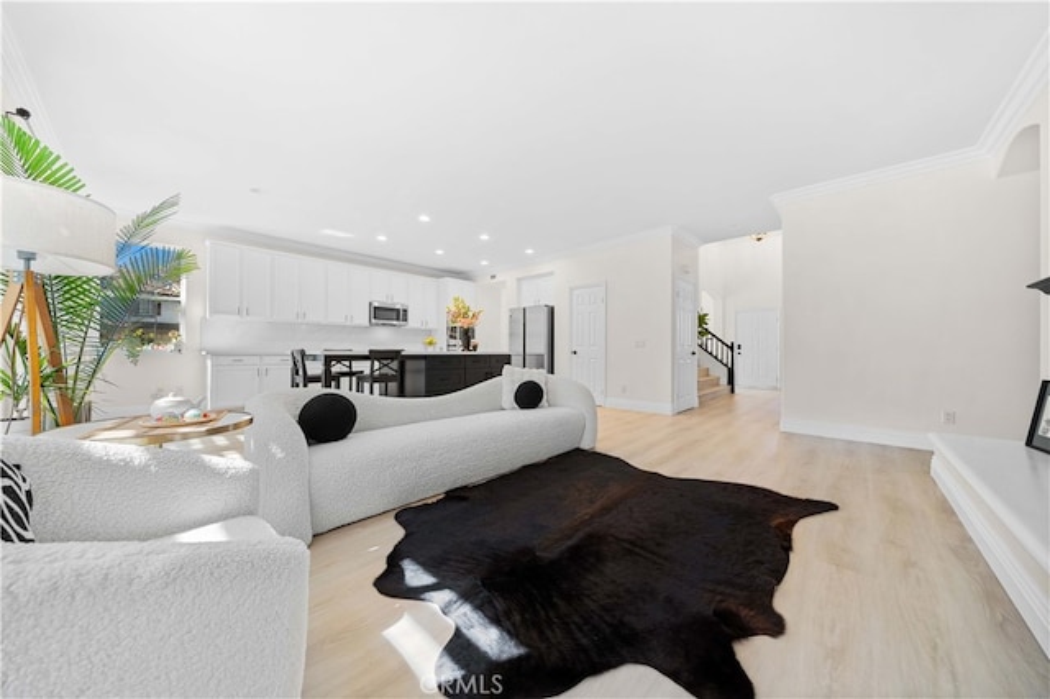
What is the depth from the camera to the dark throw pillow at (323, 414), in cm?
211.9
